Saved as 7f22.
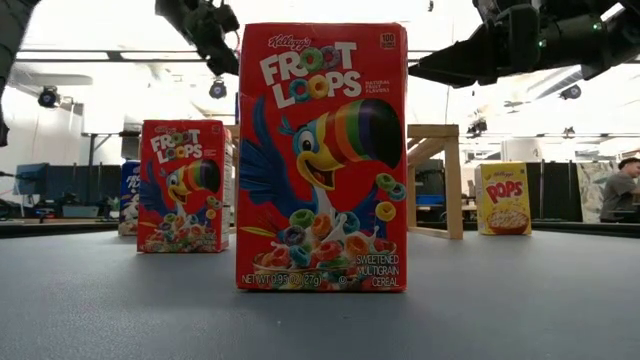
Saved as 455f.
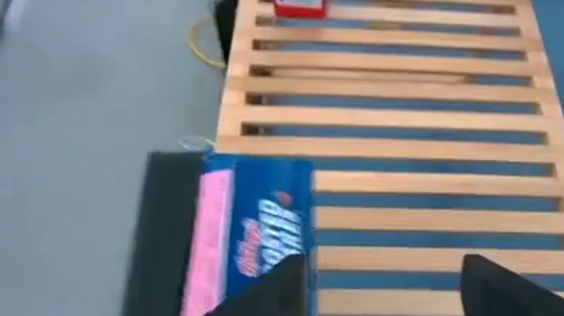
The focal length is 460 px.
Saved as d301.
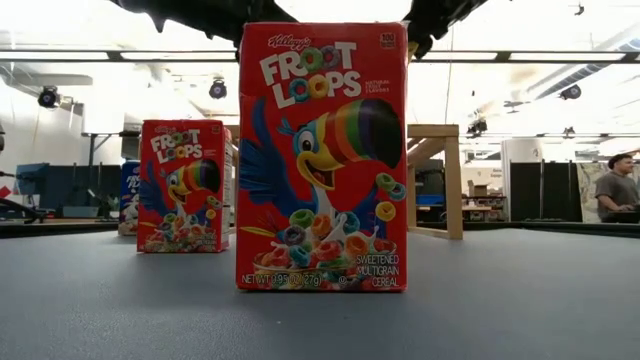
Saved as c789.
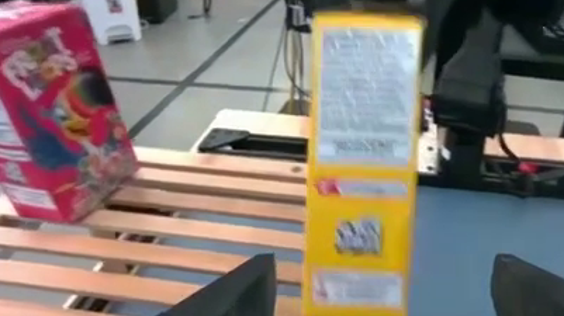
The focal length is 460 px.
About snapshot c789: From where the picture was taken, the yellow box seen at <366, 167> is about 171 mm away.
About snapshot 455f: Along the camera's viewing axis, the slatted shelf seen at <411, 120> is 324 mm out.
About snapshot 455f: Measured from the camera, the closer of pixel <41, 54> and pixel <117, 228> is pixel <117, 228>.
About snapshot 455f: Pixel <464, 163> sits 307 mm from the camera.
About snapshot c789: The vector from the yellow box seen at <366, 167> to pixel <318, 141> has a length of 21 mm.
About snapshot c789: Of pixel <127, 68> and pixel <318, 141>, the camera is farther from pixel <127, 68>.
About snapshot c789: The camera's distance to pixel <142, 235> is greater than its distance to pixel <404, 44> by 163 mm.
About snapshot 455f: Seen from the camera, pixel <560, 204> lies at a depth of 286 mm.
